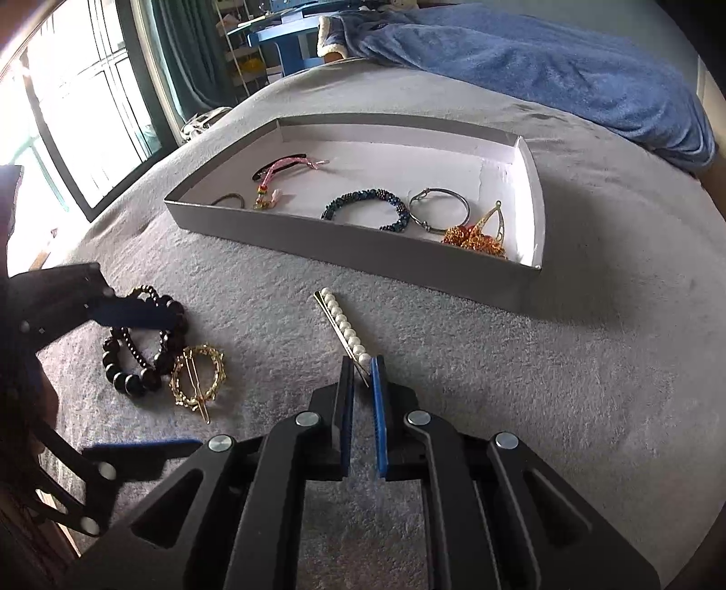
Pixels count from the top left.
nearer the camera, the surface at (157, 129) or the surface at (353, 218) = the surface at (353, 218)
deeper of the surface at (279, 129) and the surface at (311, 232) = the surface at (279, 129)
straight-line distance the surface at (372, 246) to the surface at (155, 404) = 6 inches
